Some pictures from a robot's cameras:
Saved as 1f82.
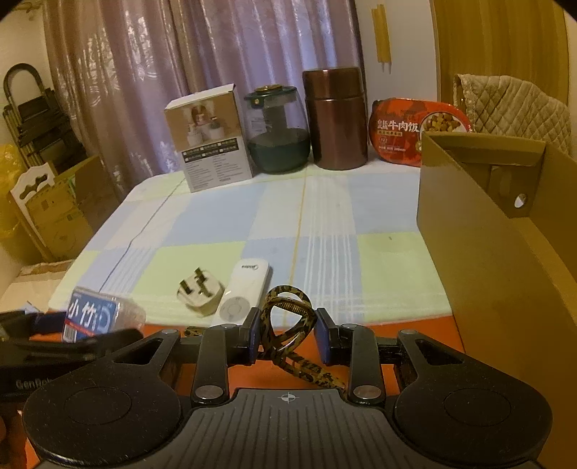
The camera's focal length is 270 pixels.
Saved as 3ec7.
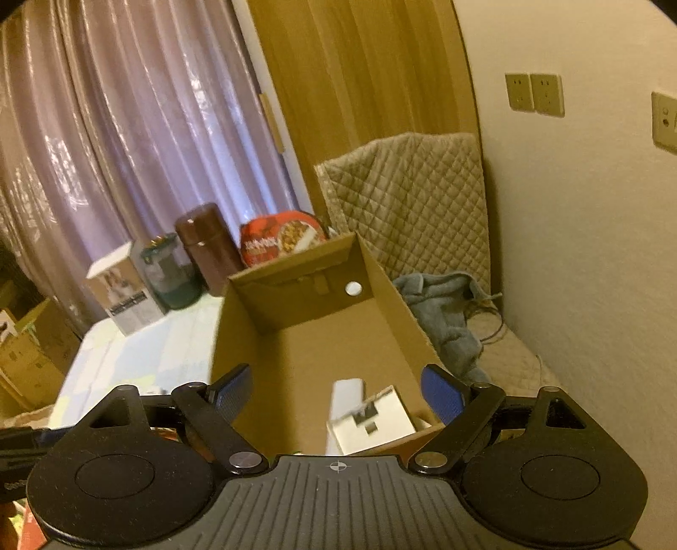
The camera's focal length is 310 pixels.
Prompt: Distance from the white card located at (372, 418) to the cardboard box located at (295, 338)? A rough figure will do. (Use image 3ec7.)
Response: About 24 cm.

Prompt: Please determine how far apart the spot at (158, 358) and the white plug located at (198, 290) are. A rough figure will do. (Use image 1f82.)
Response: Roughly 22 cm in a straight line.

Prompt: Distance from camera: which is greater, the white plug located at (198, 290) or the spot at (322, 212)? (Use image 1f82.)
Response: the spot at (322, 212)

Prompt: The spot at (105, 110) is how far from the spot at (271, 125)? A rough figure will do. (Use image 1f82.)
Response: approx 146 cm

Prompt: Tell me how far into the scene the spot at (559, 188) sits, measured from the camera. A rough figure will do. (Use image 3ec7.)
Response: Maybe 54 cm.

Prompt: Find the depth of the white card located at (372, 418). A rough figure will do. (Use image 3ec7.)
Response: 31 cm, roughly.

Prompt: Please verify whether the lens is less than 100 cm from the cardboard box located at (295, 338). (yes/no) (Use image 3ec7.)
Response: yes

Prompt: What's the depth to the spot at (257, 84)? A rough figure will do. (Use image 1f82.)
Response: The depth is 117 cm.

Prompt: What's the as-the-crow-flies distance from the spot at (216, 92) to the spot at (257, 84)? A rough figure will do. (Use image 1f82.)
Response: I get 93 cm.

